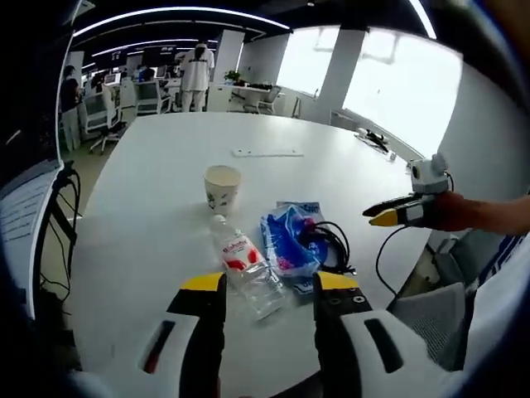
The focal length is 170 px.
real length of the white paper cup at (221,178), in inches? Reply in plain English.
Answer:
The object referred to as the white paper cup at (221,178) is roughly 3.6 in long.
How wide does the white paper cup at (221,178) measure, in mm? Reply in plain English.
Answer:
The true width of the white paper cup at (221,178) is 60 mm.
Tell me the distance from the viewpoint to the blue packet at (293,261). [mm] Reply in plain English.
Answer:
The camera is separated from the blue packet at (293,261) by 266 mm.
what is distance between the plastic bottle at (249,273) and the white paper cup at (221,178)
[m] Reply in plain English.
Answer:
The straight-line distance between the plastic bottle at (249,273) and the white paper cup at (221,178) is 0.188 m.
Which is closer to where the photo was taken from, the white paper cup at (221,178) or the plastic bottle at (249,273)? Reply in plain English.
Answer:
Of the white paper cup at (221,178) and the plastic bottle at (249,273), nearest the camera position is the plastic bottle.
